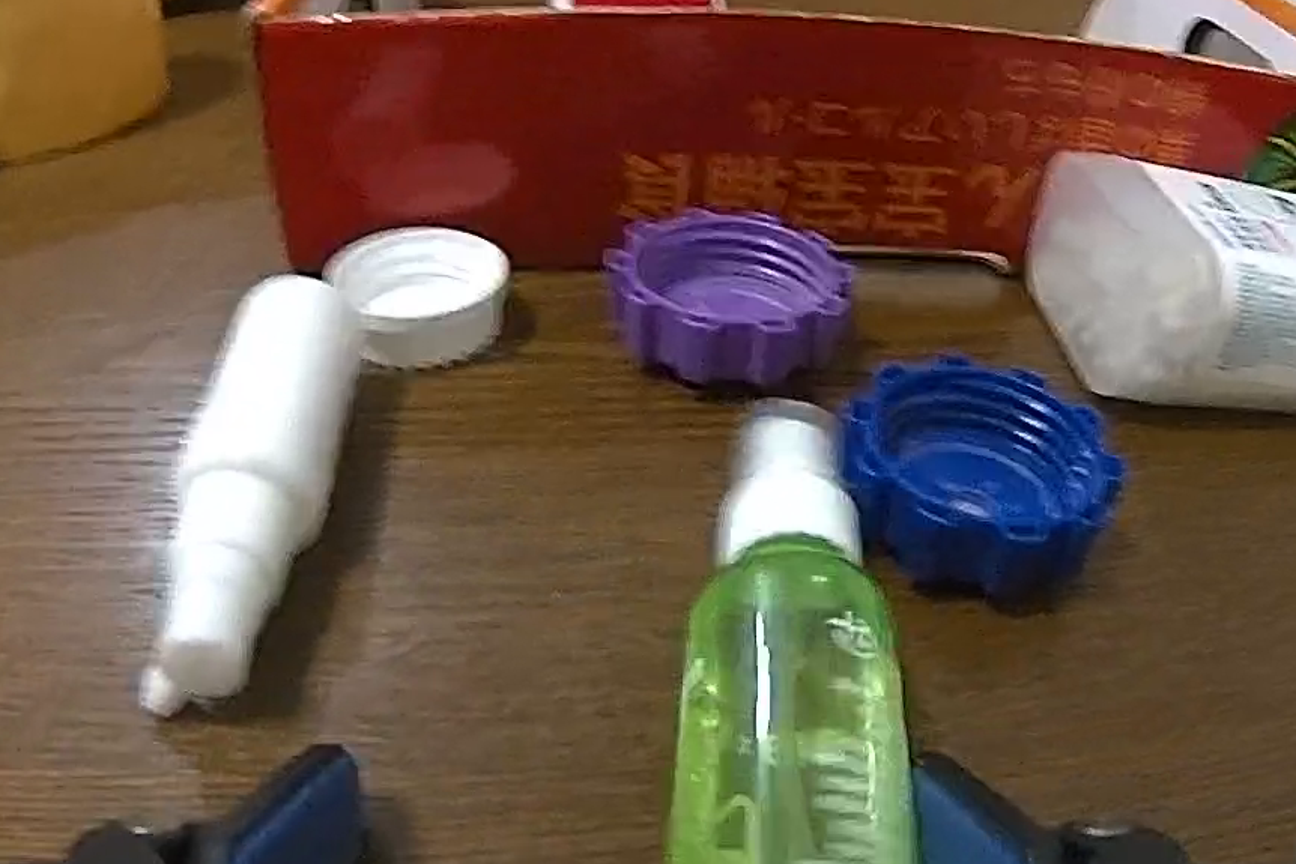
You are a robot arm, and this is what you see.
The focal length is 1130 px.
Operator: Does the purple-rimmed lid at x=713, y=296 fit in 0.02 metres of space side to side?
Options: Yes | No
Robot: No
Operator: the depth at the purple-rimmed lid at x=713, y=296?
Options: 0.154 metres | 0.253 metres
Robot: 0.253 metres
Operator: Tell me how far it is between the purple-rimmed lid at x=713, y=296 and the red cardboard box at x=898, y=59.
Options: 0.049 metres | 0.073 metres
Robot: 0.073 metres
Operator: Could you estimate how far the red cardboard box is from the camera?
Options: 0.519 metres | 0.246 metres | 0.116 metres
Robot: 0.246 metres
